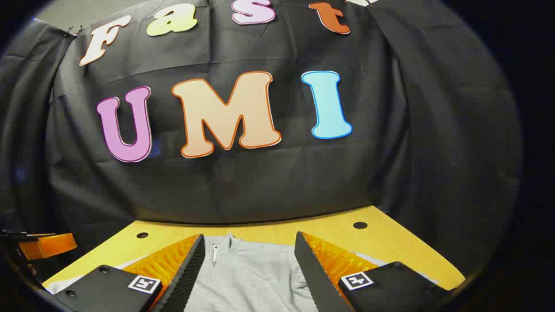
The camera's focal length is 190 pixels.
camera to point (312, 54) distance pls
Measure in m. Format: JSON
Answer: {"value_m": 0.692}
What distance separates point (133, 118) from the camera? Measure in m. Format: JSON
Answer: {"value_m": 0.545}
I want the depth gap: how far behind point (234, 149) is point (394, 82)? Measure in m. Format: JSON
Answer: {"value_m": 0.103}
